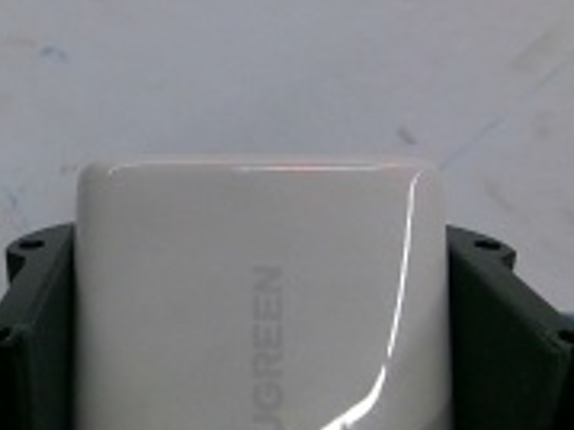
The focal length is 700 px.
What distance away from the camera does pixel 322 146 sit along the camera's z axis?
0.183 metres

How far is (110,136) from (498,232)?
0.327 ft

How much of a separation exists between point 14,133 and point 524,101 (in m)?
0.133

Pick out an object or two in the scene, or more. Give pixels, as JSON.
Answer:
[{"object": "white charger", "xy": [258, 357]}]

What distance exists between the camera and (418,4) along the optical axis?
20.3cm

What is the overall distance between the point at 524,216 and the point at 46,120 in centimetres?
12.3

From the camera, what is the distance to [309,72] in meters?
0.191

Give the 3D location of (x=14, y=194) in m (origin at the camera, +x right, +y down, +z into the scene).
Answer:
(-0.068, -0.005, 0.168)

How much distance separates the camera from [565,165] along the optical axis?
0.189 m

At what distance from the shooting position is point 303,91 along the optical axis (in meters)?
0.189

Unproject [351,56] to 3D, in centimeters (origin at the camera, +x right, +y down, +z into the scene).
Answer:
(1.6, -4.2, 19.4)

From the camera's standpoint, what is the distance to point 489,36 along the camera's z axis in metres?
0.202

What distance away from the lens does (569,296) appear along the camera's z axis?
0.576ft

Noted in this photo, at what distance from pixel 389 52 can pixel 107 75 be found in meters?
0.076

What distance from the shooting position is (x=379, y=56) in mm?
195
